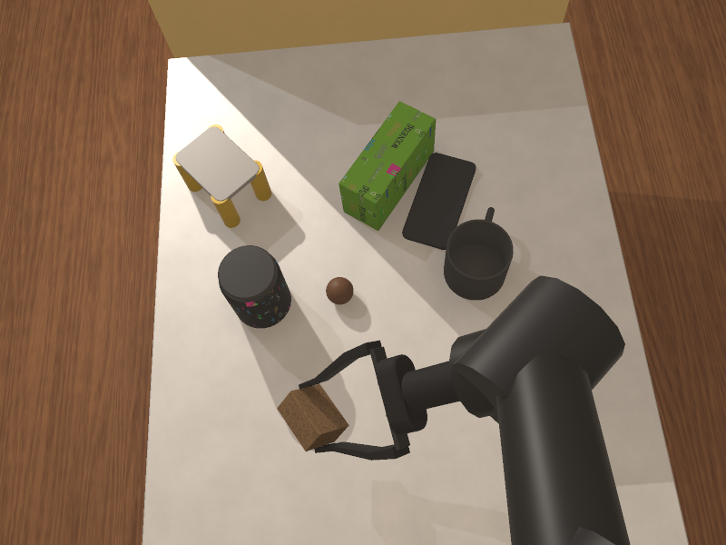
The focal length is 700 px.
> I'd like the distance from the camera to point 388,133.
101.9 cm
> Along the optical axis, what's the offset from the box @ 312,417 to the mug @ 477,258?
23.5 cm
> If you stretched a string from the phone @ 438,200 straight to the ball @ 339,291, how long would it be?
21.6 cm
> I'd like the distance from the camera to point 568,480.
49.7 cm
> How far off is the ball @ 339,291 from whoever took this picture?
98.4 cm
